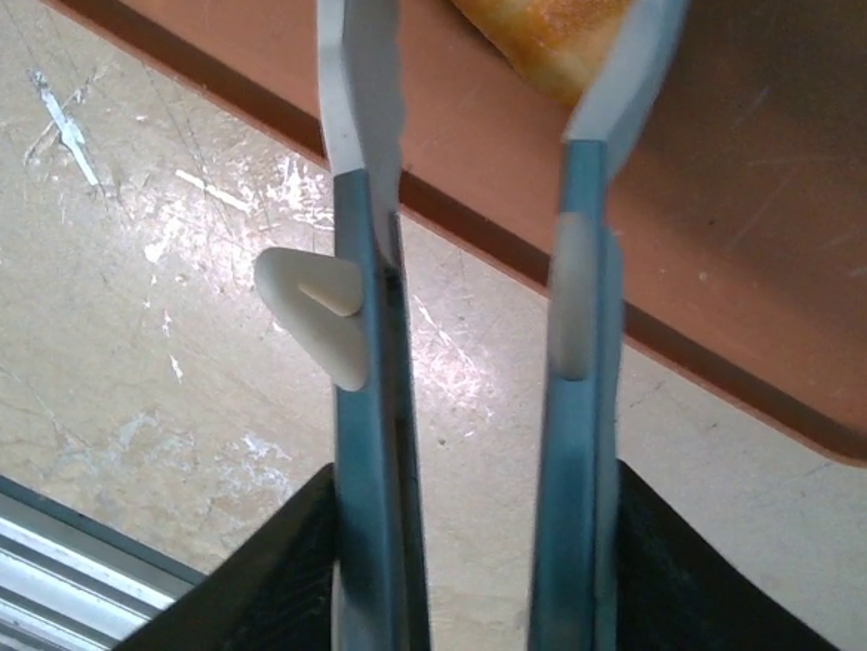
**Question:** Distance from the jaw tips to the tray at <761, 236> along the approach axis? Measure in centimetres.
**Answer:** 9.7 centimetres along the approach axis.

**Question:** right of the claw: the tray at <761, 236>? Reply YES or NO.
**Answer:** YES

